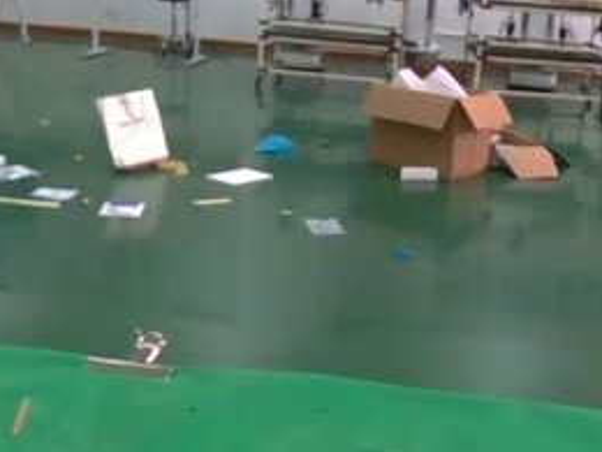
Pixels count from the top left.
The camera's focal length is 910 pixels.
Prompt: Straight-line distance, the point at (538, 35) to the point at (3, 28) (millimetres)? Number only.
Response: 3840

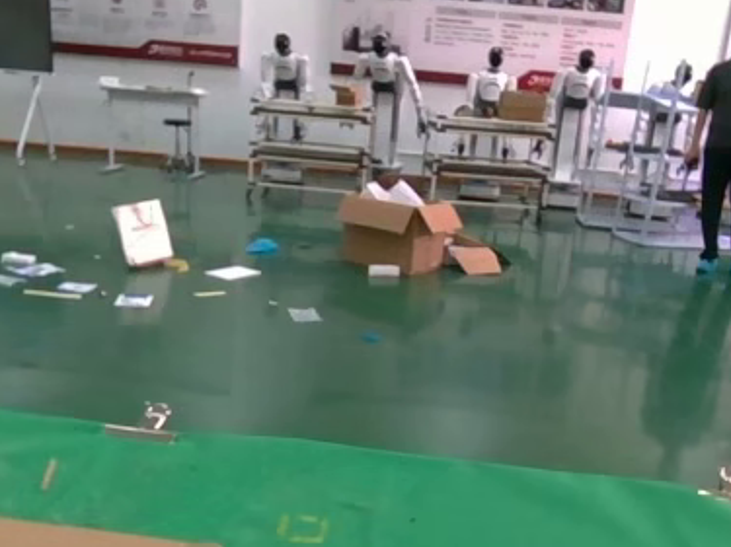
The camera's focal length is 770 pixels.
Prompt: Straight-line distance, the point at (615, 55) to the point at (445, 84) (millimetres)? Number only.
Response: 1340

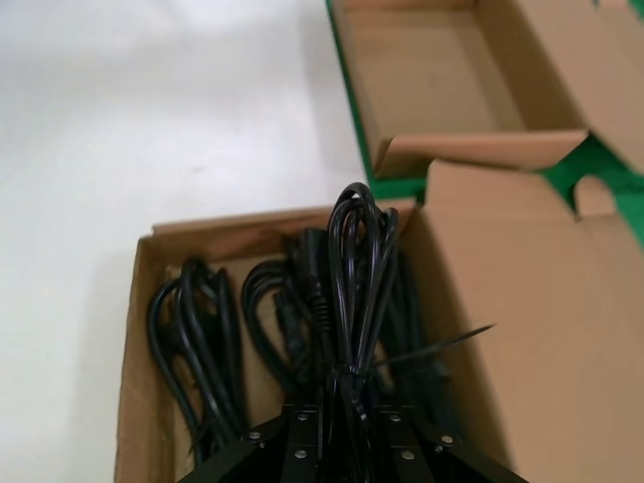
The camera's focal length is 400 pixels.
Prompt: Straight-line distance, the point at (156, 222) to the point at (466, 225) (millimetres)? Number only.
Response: 230

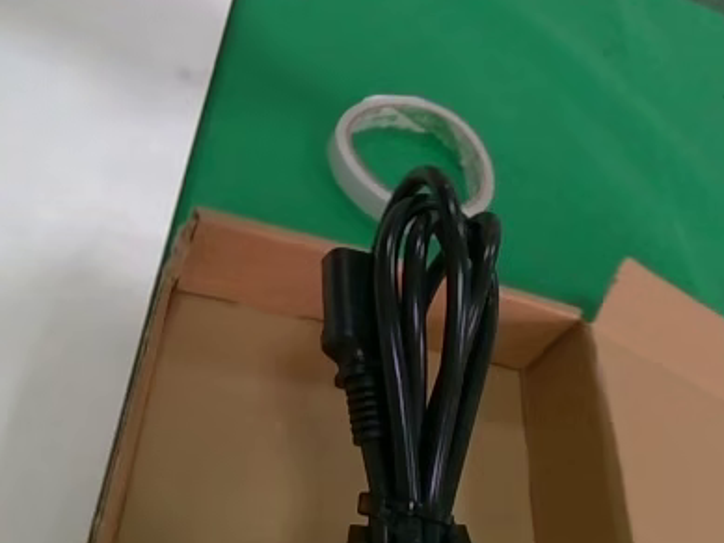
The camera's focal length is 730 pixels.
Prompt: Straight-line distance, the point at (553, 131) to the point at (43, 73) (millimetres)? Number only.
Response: 306

